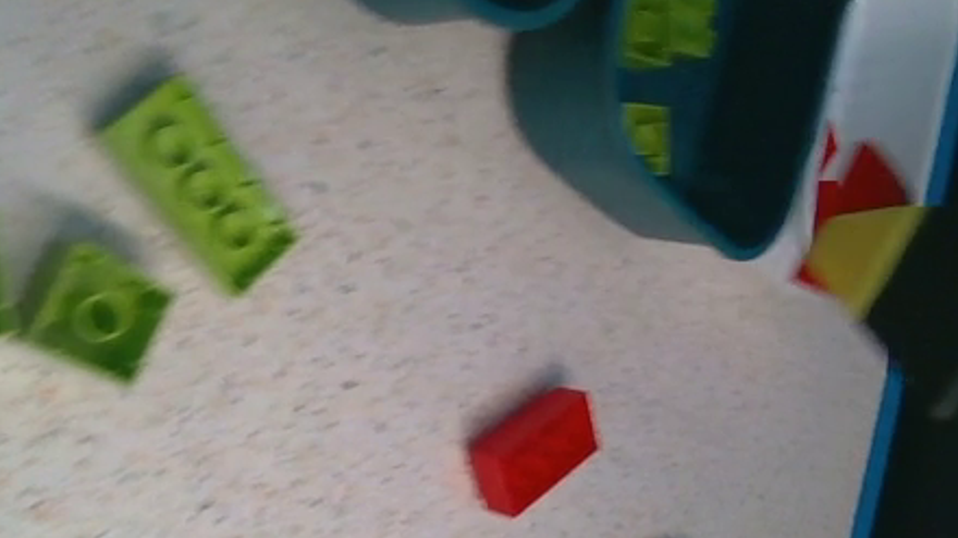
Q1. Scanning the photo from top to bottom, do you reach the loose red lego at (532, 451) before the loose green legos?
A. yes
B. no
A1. B

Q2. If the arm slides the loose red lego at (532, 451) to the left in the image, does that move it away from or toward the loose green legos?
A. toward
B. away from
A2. A

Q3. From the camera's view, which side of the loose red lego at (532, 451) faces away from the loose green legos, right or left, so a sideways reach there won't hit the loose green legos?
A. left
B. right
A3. B

